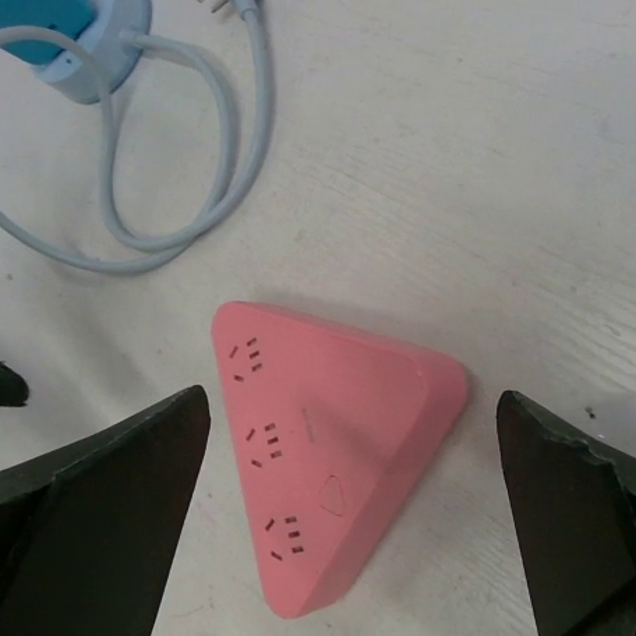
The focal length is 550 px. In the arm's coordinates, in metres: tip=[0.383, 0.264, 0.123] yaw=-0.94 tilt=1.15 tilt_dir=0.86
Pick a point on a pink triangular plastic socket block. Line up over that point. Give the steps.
Pink triangular plastic socket block: pixel (341, 412)
Going straight down, the gripper lands at: (432, 418)
Offset right in the picture ≈ -0.039 m
Offset up in the picture ≈ 0.004 m
Picture right, in the arm's axes = (cos(yaw), sin(yaw)) = (cos(-0.94), sin(-0.94)) = (0.590, -0.808)
Picture up, in the arm's axes = (-sin(yaw), cos(yaw)) = (0.808, 0.590)
Move = offset right × picture right + offset up × picture up = -0.039 × (0.590, -0.808) + 0.004 × (0.808, 0.590) = (-0.020, 0.034) m
New position = tip + move = (0.383, 0.264) + (-0.020, 0.034) = (0.363, 0.298) m
Length of the move = √((-0.020)² + 0.034²) = 0.039 m
Already lined up (within 0.02 m)? 0.039 ≥ 0.02, so no
